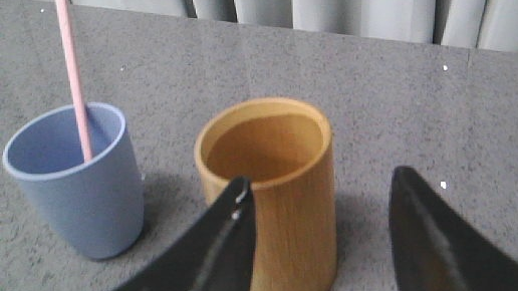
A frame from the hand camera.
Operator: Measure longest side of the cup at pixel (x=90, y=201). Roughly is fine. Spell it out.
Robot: Eleven centimetres.
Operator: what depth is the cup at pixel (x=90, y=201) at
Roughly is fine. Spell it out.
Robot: Thirty-three centimetres.
